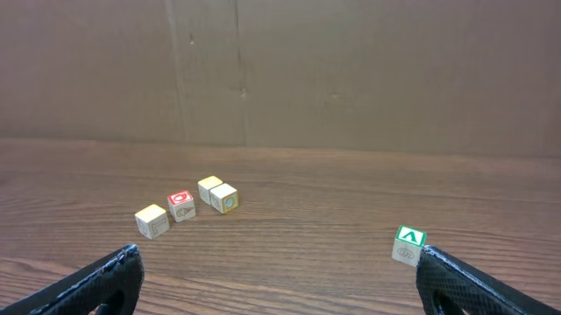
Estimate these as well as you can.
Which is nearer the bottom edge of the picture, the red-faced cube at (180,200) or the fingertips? the fingertips
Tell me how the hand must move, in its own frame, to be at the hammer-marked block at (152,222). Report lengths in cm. 16.5 left, 16.2 down, 22.8 forward
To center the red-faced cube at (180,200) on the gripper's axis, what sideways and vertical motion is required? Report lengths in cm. 14.2 left, 15.5 down
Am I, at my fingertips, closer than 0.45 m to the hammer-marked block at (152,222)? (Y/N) Y
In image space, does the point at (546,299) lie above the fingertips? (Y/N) N
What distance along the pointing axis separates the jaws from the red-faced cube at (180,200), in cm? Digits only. 27.0
